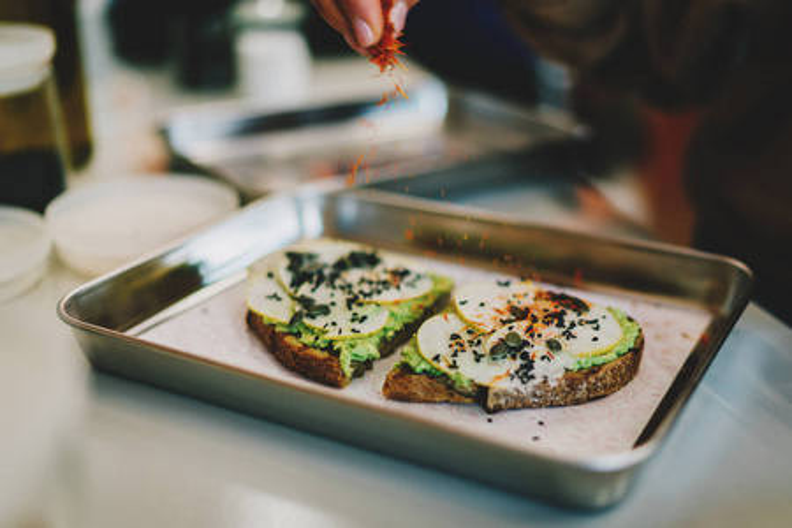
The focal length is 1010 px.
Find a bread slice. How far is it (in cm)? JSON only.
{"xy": [514, 396], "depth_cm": 42.6}
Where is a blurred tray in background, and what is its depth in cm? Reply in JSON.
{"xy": [349, 139], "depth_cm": 72.5}
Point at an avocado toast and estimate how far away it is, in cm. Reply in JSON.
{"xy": [518, 351], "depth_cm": 43.9}
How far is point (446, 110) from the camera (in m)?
0.760
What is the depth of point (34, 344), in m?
0.463
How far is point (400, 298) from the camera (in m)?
0.484
